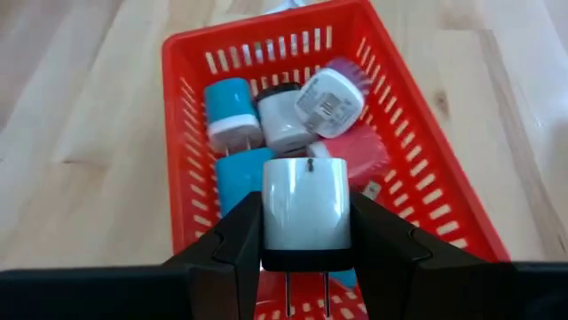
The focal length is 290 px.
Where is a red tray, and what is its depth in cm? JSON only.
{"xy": [444, 192], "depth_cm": 11.5}
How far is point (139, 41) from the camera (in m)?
0.23
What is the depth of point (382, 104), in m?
0.15
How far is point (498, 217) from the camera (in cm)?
15.9
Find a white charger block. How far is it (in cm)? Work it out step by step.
Location: (305, 213)
Endpoints: (307, 157), (307, 271)
Apparent span = 271 - 157 = 114 px
True span ≈ 3.5 cm
Distance from the camera = focal length · true span / apparent span = 290 · 3.5 / 114 = 8.9 cm
